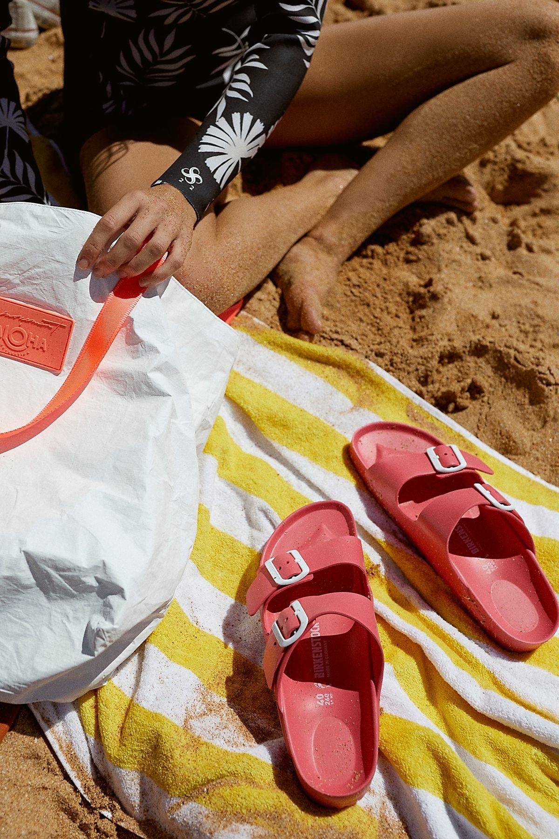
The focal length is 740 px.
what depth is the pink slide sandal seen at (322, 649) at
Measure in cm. Depth: 62.2 cm.
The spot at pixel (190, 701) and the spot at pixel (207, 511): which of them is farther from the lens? The spot at pixel (207, 511) is further.
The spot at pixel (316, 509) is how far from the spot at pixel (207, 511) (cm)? That's roughly 10.0 cm.
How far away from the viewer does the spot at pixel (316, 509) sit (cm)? Around 68.0 cm.
